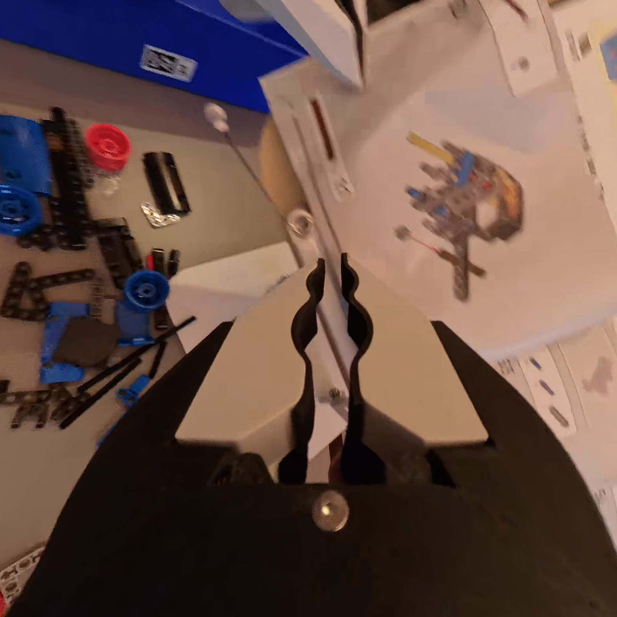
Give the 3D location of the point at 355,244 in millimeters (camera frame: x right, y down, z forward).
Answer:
(24, -33, 156)

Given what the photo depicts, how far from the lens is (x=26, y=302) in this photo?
0.239 metres

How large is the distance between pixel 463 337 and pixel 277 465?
0.766 feet

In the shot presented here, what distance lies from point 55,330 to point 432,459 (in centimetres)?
27.0

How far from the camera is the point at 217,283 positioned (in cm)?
31.6

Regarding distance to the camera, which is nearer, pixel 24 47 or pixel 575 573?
pixel 575 573

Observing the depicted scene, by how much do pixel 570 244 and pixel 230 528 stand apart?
6.87 inches

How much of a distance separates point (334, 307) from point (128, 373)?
191 millimetres

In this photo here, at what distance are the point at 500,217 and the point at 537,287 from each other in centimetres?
3.8

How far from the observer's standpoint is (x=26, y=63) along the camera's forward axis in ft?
0.838

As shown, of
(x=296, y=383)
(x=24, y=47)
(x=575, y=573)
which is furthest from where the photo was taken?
(x=24, y=47)

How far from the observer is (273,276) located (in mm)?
351

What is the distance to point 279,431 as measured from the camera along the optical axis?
2.75 inches

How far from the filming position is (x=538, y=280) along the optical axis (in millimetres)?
143

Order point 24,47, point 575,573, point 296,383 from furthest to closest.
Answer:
point 24,47 → point 296,383 → point 575,573

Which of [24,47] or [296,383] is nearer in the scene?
[296,383]

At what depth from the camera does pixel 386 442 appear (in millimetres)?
70

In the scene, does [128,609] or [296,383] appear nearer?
[128,609]

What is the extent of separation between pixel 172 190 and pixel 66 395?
183 millimetres

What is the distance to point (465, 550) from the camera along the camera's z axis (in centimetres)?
4.6

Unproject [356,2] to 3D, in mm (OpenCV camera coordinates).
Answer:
(20, -126, 122)

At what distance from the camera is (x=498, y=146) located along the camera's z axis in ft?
0.454

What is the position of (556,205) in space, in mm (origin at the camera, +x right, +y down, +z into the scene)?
(118, -49, 138)
